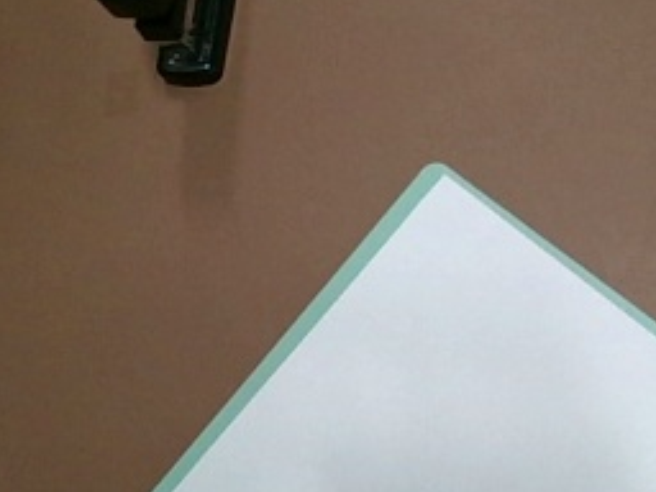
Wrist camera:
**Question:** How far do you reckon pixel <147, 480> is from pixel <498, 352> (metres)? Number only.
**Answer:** 0.197

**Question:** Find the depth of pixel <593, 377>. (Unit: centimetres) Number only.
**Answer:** 47.2

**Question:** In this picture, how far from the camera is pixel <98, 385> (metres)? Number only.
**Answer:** 0.554

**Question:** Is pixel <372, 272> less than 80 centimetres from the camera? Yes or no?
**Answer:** yes

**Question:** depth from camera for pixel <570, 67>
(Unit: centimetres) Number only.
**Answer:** 52.2

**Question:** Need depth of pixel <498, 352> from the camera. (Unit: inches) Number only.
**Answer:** 19.3

